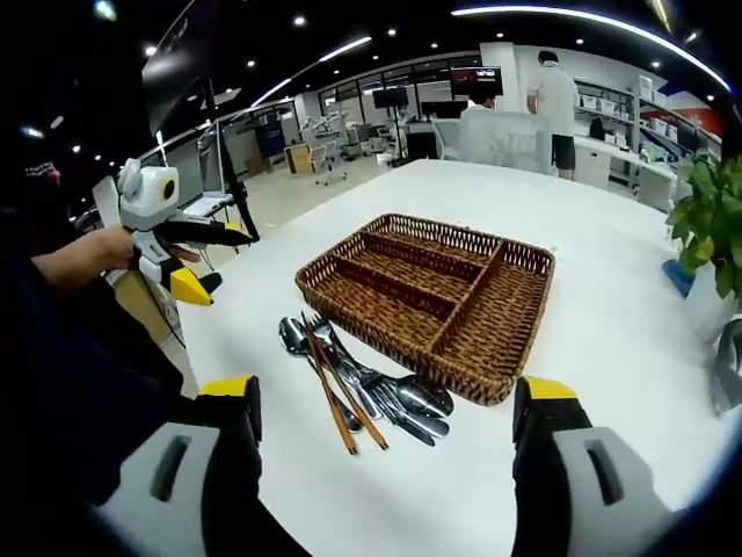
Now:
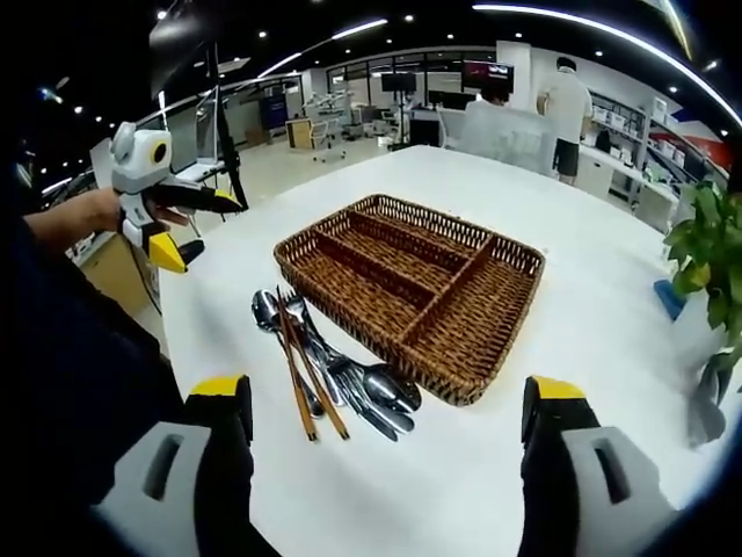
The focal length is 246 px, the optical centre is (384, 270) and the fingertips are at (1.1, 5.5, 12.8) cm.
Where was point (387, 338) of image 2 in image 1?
[417, 349]
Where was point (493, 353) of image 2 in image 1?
[516, 352]
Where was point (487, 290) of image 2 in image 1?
[503, 294]
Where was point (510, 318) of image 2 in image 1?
[528, 318]
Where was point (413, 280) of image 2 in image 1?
[433, 292]
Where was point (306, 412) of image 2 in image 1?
[344, 428]
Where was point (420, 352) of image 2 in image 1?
[448, 359]
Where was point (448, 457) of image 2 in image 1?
[483, 455]
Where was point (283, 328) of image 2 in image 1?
[313, 352]
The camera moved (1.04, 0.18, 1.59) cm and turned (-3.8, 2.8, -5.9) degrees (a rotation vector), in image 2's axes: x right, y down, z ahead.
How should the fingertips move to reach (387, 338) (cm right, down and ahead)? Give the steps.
Match in image 1: (417, 349)
Lens distortion: small
With the camera's turn undone = (417, 349) rotated by (3.8, -2.8, 5.9) degrees = (397, 333)
Disparity in x = 397 − 387 = 10 px
Pixels from centre = 397 − 384 = 13 px
Depth = (focal length × move right − pixels from centre × move ahead) ÷ disparity = (246 × 1.04 − 13 × 1.59) ÷ 10 = (255.84 − 20.67) ÷ 10 = 235.17 ÷ 10 = 23.5 cm
Right of the camera = (x − centre x) × depth ÷ focal length = (387 − 384) × 23.5 ÷ 246 = 0.3 cm
Down from the camera = (y − centre y) × depth ÷ focal length = (338 − 270) × 23.5 ÷ 246 = 6.5 cm
From the fingertips = (right, down, depth) − fingertips = (0.3, 6.5, 23.5) − (1.1, 5.5, 12.8) = (-0.8, 1.0, 10.7) cm
Between the fingers? no
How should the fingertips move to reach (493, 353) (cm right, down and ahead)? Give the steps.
Match in image 1: (516, 352)
Lens distortion: too large to triangulate
Estimated depth ≈ 25.9 cm
Right of the camera ≈ 12.9 cm
Down from the camera ≈ 9.8 cm
From the fingertips = (right, down, depth) − fingertips = (12.9, 9.8, 25.9) − (1.1, 5.5, 12.8) = (11.8, 4.3, 13.1) cm
Between the fingers? no
